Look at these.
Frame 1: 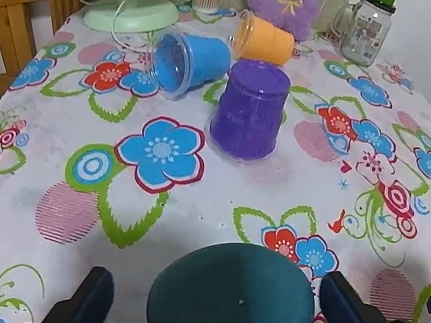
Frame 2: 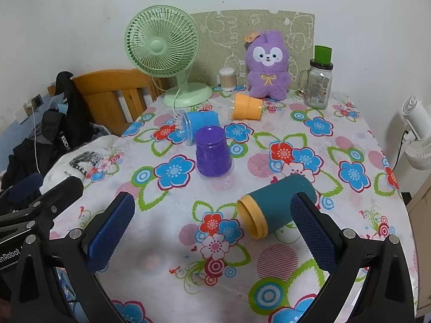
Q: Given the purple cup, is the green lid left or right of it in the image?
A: right
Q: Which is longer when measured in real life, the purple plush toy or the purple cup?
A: the purple plush toy
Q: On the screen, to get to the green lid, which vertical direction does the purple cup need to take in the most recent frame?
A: up
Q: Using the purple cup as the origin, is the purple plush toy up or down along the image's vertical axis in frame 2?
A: up
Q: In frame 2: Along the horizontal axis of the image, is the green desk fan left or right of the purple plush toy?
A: left
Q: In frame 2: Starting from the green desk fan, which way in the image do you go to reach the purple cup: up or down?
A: down
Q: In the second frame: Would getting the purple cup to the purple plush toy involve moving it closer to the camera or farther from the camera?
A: farther
